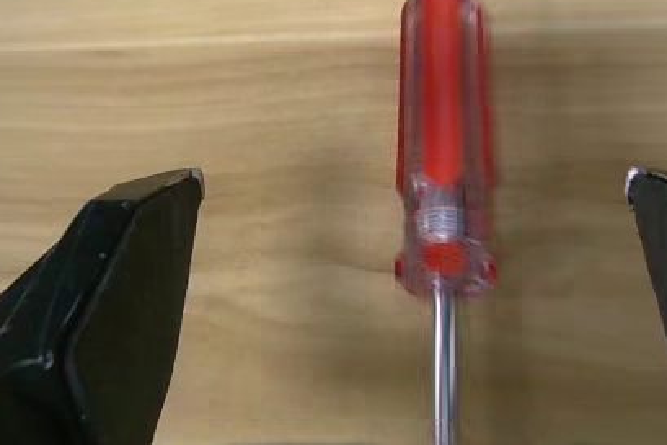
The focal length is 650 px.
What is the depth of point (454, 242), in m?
0.13
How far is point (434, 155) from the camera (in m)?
0.14
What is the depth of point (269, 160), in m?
0.17
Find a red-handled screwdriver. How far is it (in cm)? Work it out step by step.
Pixel: (446, 147)
Edge pixels: (405, 233), (490, 233)
Size in the image = 490 - 405 = 85 px
Actual size: about 1.8 cm
Depth = focal length * actual size / size in the image = 650 * 1.8 / 85 = 13.8 cm
